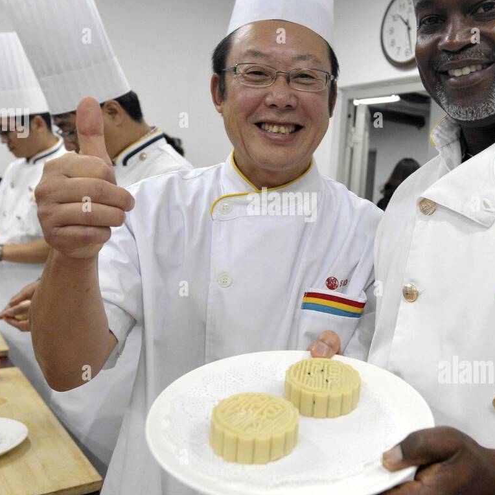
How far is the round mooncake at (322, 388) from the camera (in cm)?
94.9
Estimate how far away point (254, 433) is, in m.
0.813
